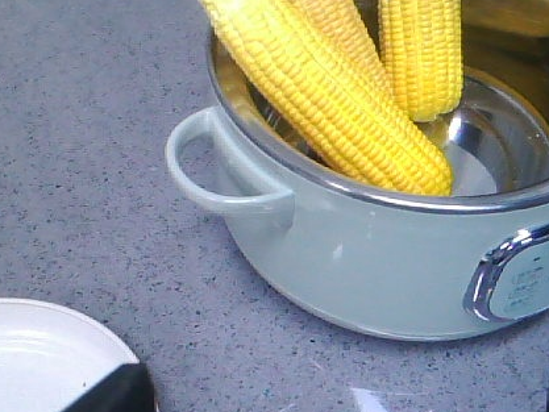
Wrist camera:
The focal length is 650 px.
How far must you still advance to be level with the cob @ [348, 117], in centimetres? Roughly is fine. 24 cm
